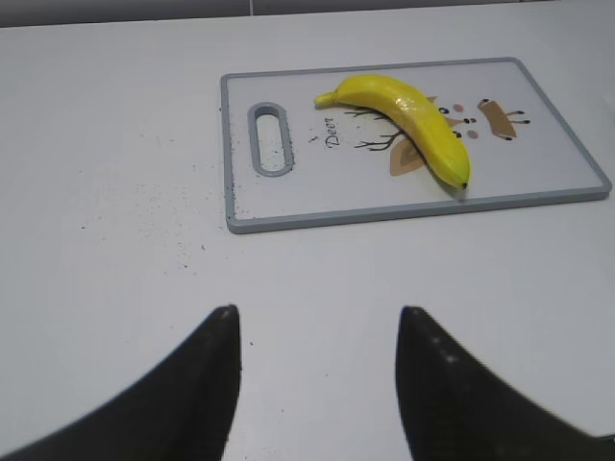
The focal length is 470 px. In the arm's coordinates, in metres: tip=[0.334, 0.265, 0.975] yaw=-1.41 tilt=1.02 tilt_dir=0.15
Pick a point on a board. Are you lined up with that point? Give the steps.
Board: at (538, 163)
Where the gripper would land if it went straight down: below the image
Error right in the image ≈ 0.222 m
Error up in the image ≈ 0.279 m
Image right, in the arm's axes = (cos(yaw), sin(yaw)) = (cos(-1.41), sin(-1.41)) = (0.160, -0.987)
Image up, in the arm's axes = (-sin(yaw), cos(yaw)) = (0.987, 0.160)
Move = error right * image right + error up * image up = 0.222 * (0.160, -0.987) + 0.279 * (0.987, 0.160) = (0.311, -0.174) m
New position = tip + move = (0.334, 0.265) + (0.311, -0.174) = (0.645, 0.091) m
Length of the move = sqrt(0.311^2 + (-0.174)^2) = 0.356 m
Lined up (within 0.02 m)? 0.356 >= 0.02, so no
